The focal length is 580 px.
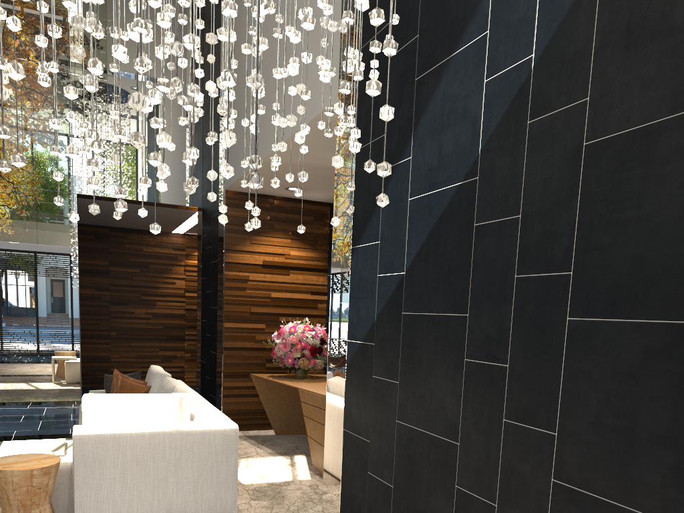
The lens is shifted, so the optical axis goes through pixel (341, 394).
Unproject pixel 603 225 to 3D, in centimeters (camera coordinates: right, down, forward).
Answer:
(81, -53, 179)

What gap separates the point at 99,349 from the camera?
33.4 feet

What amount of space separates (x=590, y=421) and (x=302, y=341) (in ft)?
14.7

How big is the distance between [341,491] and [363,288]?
1.28 metres

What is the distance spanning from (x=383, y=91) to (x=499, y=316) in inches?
62.9

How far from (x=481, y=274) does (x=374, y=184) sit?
45.1 inches

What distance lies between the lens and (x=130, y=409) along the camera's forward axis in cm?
383

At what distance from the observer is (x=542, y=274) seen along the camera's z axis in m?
2.04

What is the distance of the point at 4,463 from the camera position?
131 inches

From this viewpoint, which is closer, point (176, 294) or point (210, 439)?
point (210, 439)

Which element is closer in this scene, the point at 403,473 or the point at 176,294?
the point at 403,473

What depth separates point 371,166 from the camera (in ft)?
5.53

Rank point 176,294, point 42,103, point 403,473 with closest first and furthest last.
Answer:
1. point 403,473
2. point 42,103
3. point 176,294

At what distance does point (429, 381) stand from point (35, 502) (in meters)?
2.38

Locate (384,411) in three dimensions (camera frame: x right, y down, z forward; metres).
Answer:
(0.23, 0.09, 3.13)

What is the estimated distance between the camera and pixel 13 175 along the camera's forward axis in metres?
6.05

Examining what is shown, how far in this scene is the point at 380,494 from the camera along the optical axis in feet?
10.5

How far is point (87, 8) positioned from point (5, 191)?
2132 mm

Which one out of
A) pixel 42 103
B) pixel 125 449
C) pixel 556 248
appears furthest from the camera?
pixel 42 103

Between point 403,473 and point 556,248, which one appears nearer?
point 556,248

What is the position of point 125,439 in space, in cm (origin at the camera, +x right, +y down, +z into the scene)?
(-136, 28, 363)

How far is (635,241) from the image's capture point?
1690mm

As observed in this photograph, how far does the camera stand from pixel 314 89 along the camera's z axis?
3.98 m
